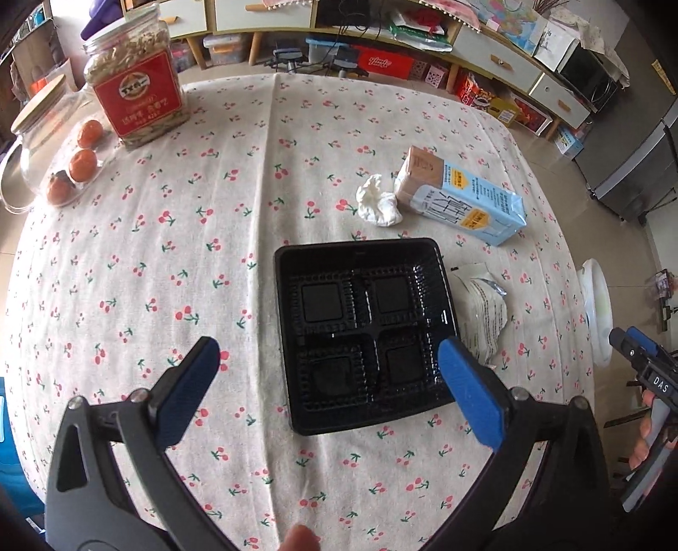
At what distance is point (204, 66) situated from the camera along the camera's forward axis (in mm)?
781

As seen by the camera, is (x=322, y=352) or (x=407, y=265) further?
(x=407, y=265)

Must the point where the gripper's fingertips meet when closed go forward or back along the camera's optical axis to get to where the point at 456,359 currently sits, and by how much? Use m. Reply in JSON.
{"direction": "back", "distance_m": 0.041}

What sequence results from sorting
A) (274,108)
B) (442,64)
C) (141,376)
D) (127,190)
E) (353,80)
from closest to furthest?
(141,376) < (127,190) < (274,108) < (353,80) < (442,64)

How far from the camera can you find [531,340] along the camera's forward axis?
0.188 metres

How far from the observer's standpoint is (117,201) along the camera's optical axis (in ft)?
0.603

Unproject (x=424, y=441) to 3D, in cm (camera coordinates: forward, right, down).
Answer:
(15.0, 7.1, 12.9)

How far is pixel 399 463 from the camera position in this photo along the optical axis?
0.142 meters

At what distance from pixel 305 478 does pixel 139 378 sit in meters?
0.134

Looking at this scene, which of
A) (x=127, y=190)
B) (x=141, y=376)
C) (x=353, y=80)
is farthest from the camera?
(x=353, y=80)

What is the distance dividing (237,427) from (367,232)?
0.571 ft

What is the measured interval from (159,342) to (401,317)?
0.175 metres

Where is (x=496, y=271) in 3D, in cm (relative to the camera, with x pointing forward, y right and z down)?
(21.1, 16.1, 0.6)

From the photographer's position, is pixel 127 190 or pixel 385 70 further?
pixel 385 70

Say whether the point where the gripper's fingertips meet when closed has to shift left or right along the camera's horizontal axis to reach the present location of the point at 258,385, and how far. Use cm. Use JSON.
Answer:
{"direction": "left", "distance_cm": 4.4}

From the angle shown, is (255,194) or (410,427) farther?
(255,194)

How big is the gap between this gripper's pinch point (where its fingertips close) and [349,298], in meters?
0.055

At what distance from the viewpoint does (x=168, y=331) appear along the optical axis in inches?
6.06

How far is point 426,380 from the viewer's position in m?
0.166

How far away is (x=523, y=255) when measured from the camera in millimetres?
223

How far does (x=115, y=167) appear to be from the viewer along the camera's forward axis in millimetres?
197

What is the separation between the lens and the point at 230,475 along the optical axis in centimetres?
12.2

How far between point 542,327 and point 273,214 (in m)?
0.282

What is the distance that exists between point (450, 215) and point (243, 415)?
218mm

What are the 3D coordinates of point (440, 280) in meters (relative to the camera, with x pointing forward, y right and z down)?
(0.166, 0.077, 0.010)

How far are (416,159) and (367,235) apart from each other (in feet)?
0.239

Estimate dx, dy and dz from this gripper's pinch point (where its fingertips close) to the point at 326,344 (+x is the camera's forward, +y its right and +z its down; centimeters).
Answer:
(3.7, 0.0, 1.7)
